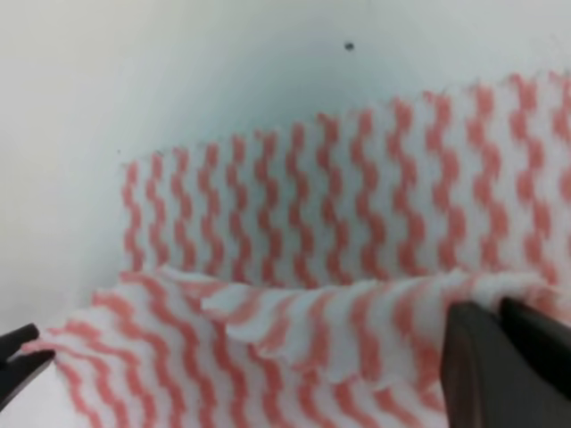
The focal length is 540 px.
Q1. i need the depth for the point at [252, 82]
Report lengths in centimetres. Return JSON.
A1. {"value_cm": 24.5}

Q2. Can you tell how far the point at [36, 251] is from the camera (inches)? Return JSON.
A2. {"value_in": 10.8}

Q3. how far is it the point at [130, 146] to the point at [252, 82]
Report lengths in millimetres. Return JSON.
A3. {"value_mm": 68}

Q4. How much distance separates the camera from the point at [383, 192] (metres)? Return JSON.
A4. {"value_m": 0.207}

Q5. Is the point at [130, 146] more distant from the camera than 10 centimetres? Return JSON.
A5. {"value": true}

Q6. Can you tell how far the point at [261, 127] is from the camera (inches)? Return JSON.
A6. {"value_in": 9.4}

